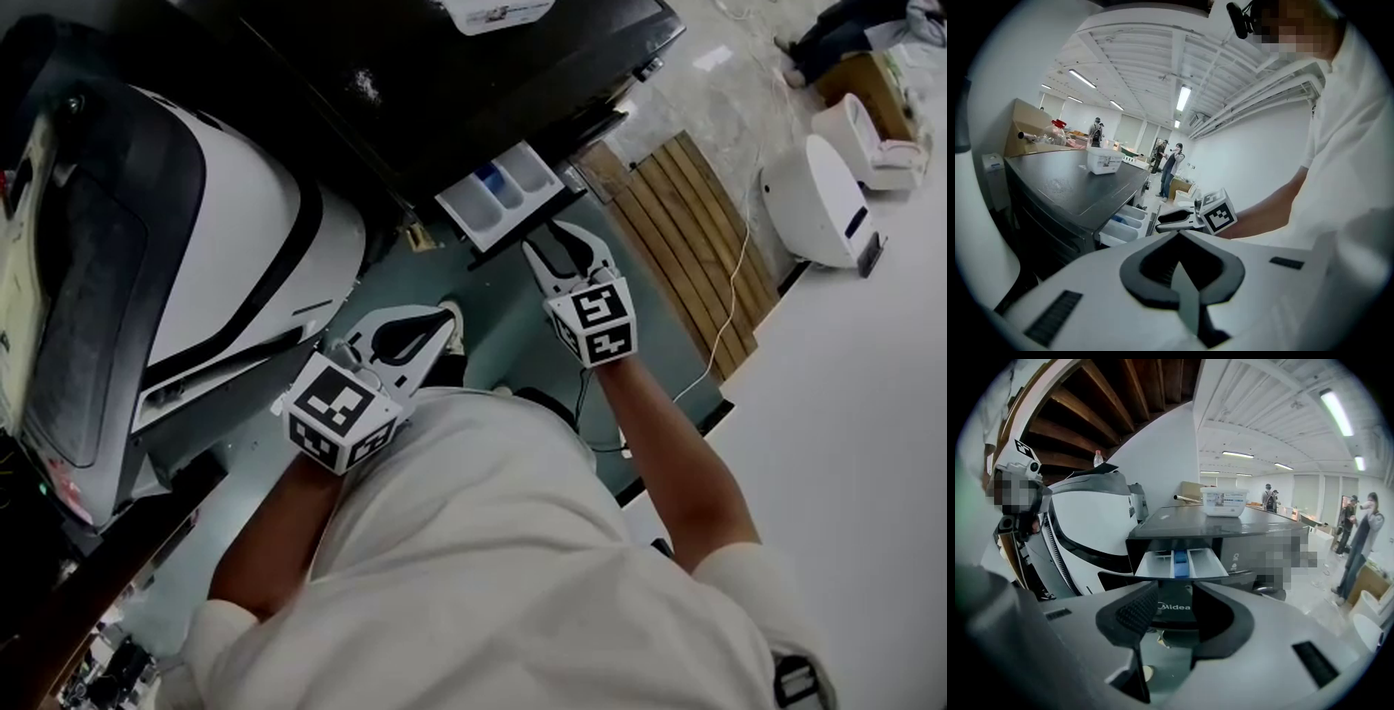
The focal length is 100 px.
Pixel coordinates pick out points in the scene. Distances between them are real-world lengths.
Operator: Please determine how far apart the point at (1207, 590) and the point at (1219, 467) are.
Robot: 5.53 m
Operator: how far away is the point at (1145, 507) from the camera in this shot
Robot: 1.23 m
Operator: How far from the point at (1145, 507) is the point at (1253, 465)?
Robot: 5.58 m
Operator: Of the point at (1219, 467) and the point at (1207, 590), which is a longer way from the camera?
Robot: the point at (1219, 467)
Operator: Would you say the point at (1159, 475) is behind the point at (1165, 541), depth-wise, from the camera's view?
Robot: yes
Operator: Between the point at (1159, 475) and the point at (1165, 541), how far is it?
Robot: 1.50 m
